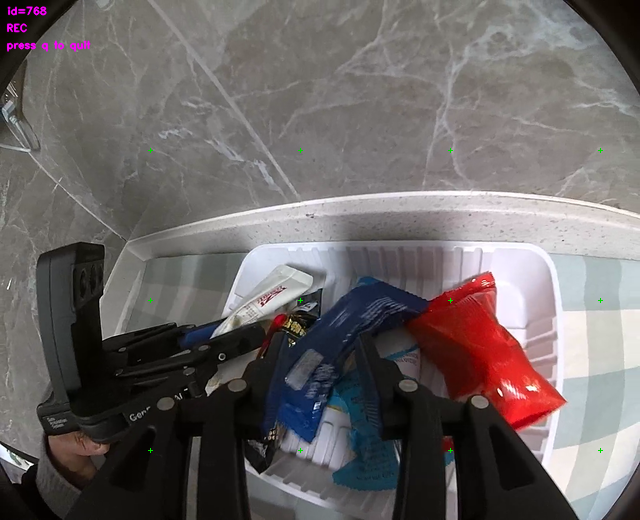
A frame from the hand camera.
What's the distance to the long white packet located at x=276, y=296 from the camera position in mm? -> 177 millimetres.
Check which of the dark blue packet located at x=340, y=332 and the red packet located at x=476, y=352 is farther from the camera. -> The dark blue packet.
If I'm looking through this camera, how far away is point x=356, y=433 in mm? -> 114 millimetres.
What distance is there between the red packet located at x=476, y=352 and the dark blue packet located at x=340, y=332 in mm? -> 79 millimetres.
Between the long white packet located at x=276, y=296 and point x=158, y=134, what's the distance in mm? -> 172 millimetres.
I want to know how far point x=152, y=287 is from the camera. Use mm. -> 353 millimetres.
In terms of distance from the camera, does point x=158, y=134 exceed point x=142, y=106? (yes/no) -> Yes.
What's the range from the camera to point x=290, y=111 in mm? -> 121 millimetres.
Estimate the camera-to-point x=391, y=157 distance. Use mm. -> 136 millimetres.
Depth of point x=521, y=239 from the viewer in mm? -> 135 millimetres.
